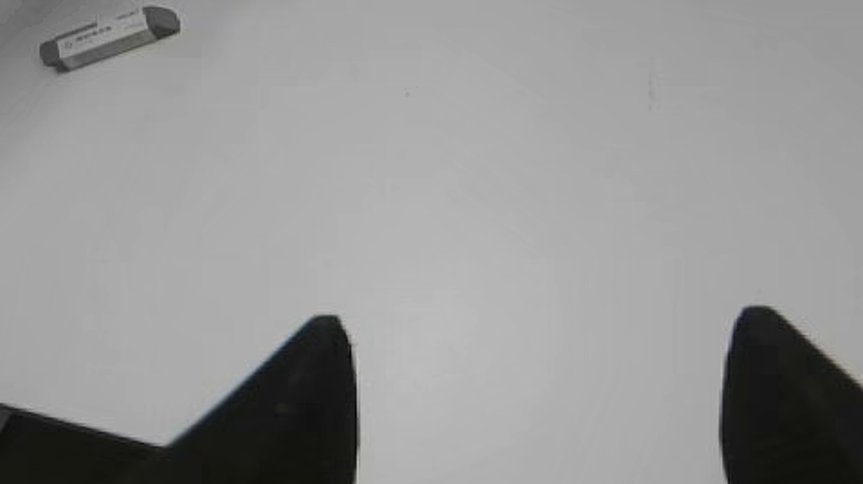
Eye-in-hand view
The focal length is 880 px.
[INFO] the grey-and-white eraser at (101, 40) L/R: Left.
